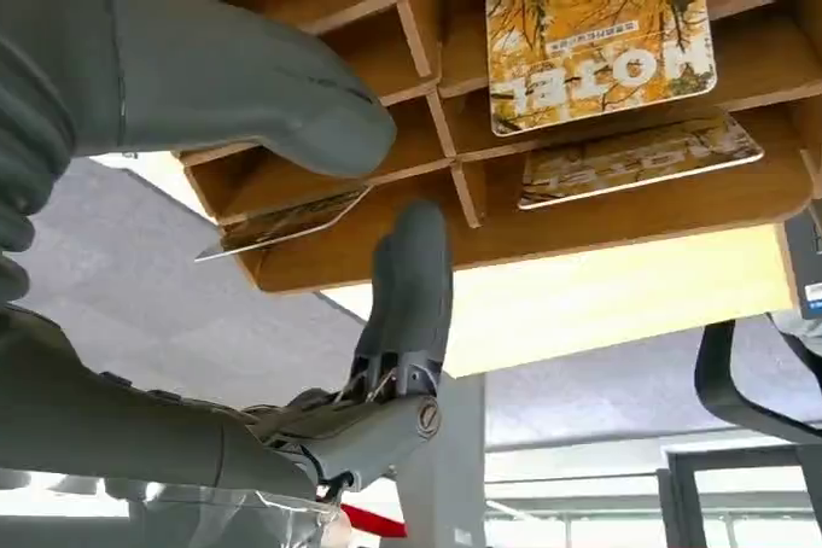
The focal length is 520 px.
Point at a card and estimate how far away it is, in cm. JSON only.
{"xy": [589, 57], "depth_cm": 13.6}
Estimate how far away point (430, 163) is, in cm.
17.0
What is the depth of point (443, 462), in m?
1.164
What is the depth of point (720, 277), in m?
0.390
